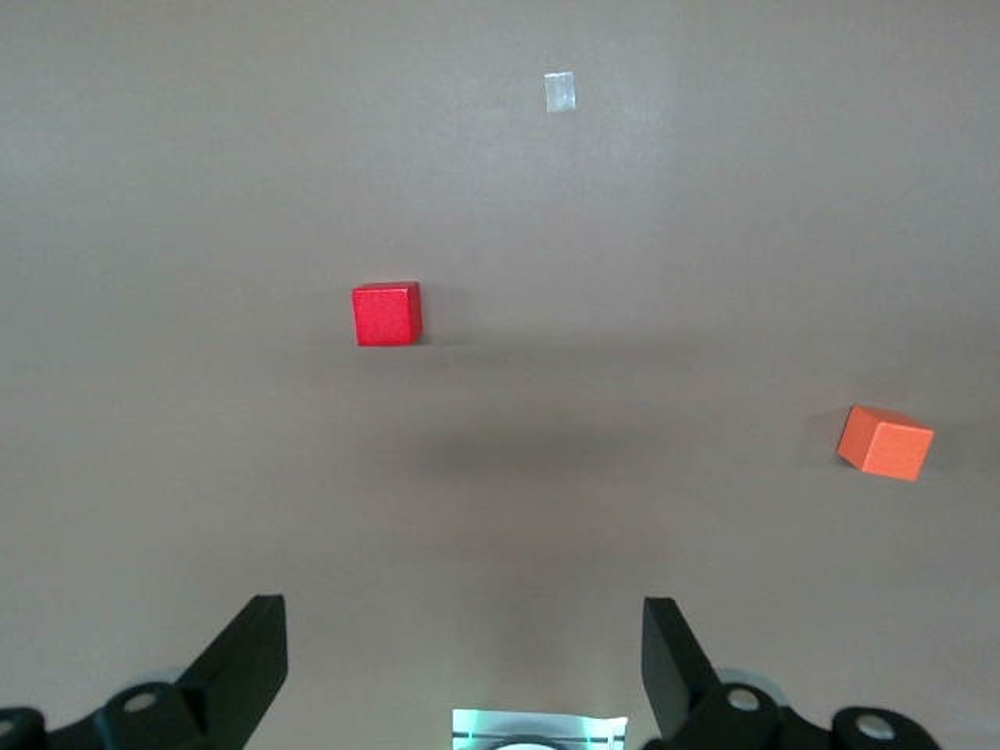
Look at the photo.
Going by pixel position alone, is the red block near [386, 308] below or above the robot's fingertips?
above
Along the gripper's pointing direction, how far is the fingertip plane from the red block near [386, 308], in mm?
approx. 359 millimetres
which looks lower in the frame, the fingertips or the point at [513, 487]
the fingertips
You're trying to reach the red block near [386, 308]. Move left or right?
left
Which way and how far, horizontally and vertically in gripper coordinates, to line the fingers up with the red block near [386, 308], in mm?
left by 90 millimetres, up by 93 millimetres
